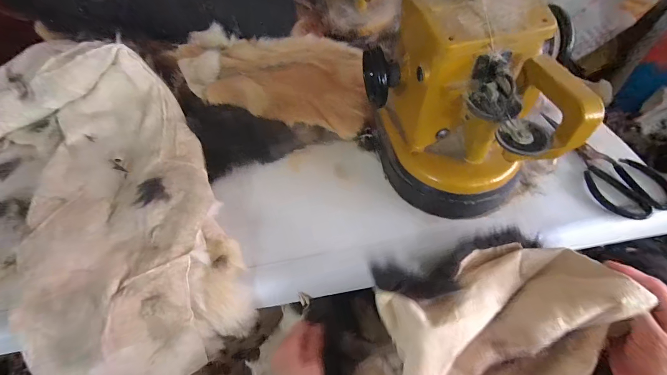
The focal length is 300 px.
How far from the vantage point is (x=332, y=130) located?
54.4cm

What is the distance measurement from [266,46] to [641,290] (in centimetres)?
67.1

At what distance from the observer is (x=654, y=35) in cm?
132.8

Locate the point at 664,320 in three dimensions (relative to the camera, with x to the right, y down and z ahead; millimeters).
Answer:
(338, 136, 304)

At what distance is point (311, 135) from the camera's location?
553 mm

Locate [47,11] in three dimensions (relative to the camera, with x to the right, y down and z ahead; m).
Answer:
(-0.596, -0.367, 0.621)

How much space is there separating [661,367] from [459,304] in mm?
191

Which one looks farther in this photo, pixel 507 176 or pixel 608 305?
pixel 507 176

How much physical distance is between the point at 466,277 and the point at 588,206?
0.249m

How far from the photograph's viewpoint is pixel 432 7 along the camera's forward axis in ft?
1.118

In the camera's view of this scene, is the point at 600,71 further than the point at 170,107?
Yes

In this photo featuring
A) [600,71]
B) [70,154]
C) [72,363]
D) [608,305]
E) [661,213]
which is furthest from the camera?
[600,71]

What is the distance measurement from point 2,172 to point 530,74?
93.2cm

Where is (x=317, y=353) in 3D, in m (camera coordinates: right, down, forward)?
(-0.020, 0.209, 0.376)

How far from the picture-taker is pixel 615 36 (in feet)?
4.340

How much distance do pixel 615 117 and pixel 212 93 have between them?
5.781ft

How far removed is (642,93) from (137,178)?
211.3 centimetres

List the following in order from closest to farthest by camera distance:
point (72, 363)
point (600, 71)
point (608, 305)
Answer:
point (608, 305) < point (72, 363) < point (600, 71)

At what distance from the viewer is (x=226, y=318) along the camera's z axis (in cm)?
40.9

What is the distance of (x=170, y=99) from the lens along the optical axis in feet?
1.907

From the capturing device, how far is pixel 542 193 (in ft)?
1.528

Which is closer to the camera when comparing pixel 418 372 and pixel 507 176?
pixel 418 372

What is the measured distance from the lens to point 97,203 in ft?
1.596
